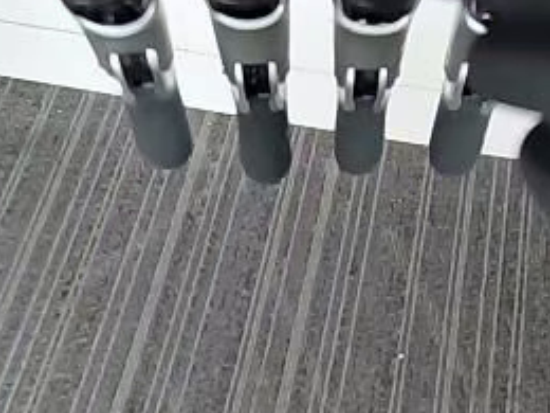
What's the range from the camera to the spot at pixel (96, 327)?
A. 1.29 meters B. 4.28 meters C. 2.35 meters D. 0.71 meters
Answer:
D. 0.71 meters
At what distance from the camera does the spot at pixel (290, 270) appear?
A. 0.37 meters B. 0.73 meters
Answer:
B. 0.73 meters
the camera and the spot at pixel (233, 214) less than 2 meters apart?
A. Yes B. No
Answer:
A. Yes
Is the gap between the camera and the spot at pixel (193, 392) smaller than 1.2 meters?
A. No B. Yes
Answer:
B. Yes
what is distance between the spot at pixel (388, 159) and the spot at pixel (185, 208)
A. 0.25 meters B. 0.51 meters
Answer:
A. 0.25 meters
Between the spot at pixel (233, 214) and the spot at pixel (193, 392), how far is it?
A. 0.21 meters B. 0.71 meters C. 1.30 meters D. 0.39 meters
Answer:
A. 0.21 meters
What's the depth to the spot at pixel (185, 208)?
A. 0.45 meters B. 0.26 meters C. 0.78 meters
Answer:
C. 0.78 meters
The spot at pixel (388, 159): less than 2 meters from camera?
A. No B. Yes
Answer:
B. Yes
